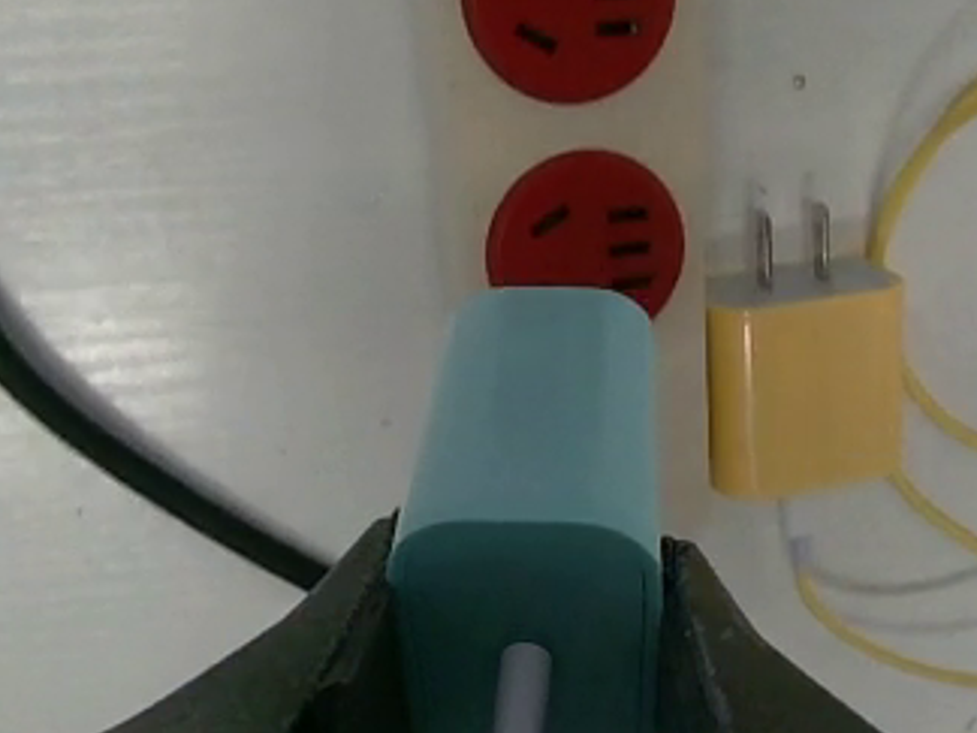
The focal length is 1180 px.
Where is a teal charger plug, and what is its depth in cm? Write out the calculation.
Location: (529, 523)
Edges: (396, 536), (658, 536)
Size in pixels = 658 - 396 = 262 px
Real size ~ 2.6 cm
Depth = focal length * real size / size in pixels = 1180 * 2.6 / 262 = 11.7 cm
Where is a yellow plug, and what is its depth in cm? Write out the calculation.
Location: (803, 336)
Edges: (710, 352), (903, 352)
Size in pixels = 903 - 710 = 193 px
Real size ~ 4.0 cm
Depth = focal length * real size / size in pixels = 1180 * 4.0 / 193 = 24.5 cm
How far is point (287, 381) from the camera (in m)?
0.240
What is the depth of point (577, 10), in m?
0.195
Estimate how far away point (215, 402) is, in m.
0.239
